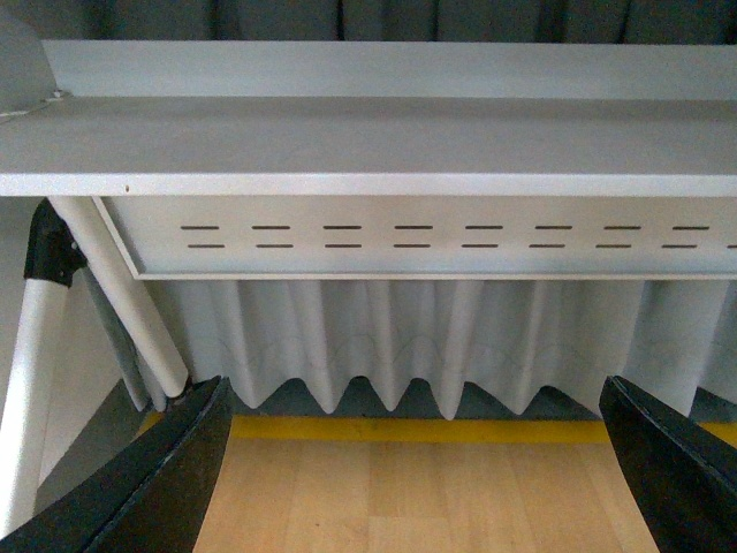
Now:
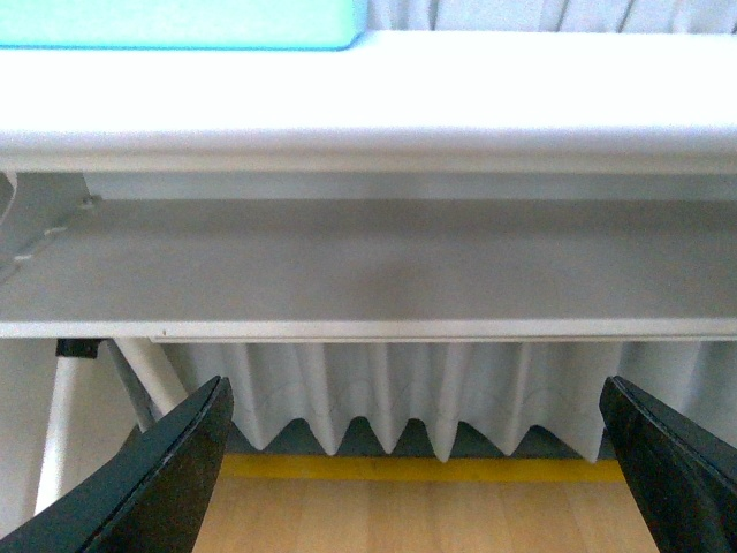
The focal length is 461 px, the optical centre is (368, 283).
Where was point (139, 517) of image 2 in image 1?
on the gripper
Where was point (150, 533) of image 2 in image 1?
on the gripper
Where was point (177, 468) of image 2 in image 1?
on the gripper
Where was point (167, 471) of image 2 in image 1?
on the gripper
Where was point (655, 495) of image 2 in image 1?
on the gripper
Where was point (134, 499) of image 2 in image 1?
on the gripper
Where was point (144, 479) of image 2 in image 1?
on the gripper
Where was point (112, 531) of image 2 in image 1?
on the gripper
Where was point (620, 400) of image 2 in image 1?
on the gripper
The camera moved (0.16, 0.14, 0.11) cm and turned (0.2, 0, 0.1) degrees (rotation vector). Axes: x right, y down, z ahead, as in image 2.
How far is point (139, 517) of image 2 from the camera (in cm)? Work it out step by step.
In image 1: it moves with the camera, so can't triangulate
Estimated depth ~ 6.7 cm
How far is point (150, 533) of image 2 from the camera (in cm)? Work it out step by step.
In image 1: it moves with the camera, so can't triangulate
Estimated depth ~ 7.0 cm
